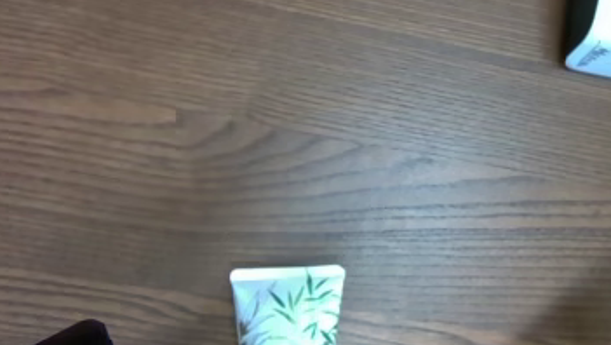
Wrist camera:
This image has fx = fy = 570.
* **Distance (the surface at (321, 295), the surface at (157, 300)):** 10.9 centimeters.
* **Distance (the surface at (303, 307), the surface at (171, 255)):** 9.7 centimeters.
* **Distance (the surface at (244, 178), the surface at (401, 86)):** 13.4 centimeters.
* **the surface at (171, 255) depth estimate:** 40.6 centimeters.
